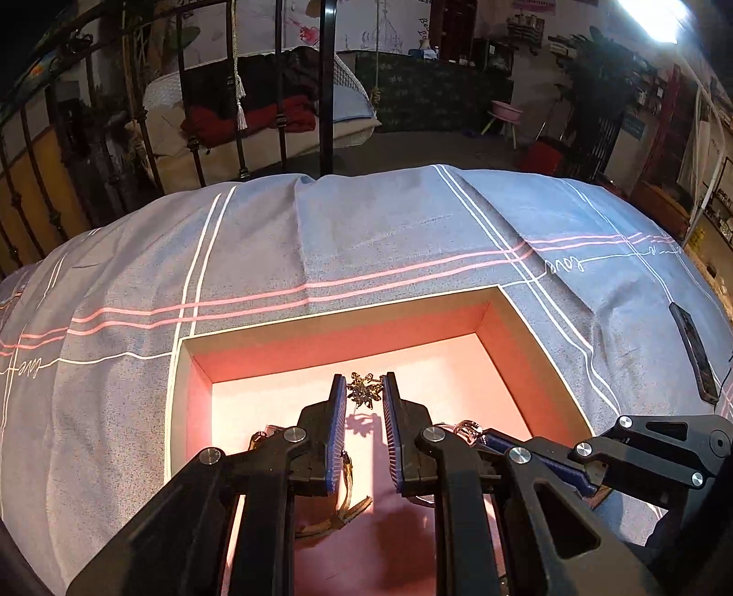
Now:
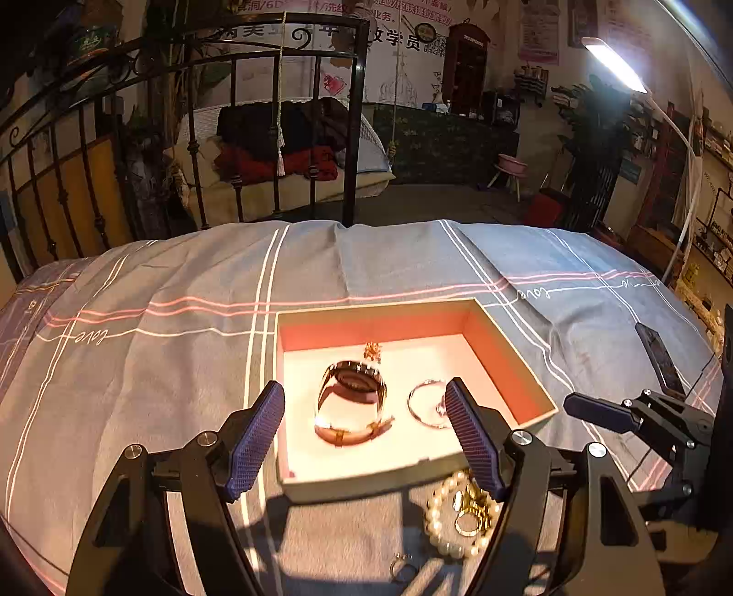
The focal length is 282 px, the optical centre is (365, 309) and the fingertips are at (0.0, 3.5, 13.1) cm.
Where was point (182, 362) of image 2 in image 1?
[99, 404]
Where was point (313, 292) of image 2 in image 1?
[258, 280]
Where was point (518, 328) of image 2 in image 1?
[551, 321]
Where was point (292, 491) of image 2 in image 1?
out of view
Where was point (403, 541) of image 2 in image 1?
out of view
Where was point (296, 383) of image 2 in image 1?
[228, 433]
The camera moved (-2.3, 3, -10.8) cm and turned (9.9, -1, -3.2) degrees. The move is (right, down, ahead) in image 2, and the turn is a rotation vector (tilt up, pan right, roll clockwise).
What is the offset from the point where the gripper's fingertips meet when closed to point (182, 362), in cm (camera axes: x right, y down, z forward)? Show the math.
In image 1: (99, 404)
Lens distortion: too large to triangulate
Depth: about 22.4 cm
Right of the camera: about -17.5 cm
Down from the camera: about 5.1 cm
From the fingertips = (right, down, depth) - fingertips = (-17.5, 5.1, 22.4) - (0.0, 3.5, 13.1) = (-17.5, 1.6, 9.3) cm
Between the fingers? no
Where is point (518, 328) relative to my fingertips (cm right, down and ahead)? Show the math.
In image 1: (551, 321)
Lens distortion: large, but it mostly cancels out here
With the camera's turn undone = (551, 321) rotated by (-9.9, 1, 3.2) degrees = (561, 382)
Shift in y = 382 - 328 = 54 px
Pixels from centre = 382 - 309 = 73 px
Depth = (focal length * move down - pixels from centre * move ahead) / shift = (282 * 3 - 73 * (-10.8)) / 54 = (846 - (-788.4)) / 54 = 1634.4 / 54 = 30.3 cm
Right of the camera: about 18.4 cm
Down from the camera: about 2.4 cm
From the fingertips = (right, down, depth) - fingertips = (18.4, 2.4, 30.3) - (0.0, 3.5, 13.1) = (18.4, -1.1, 17.2) cm
Between the fingers? no
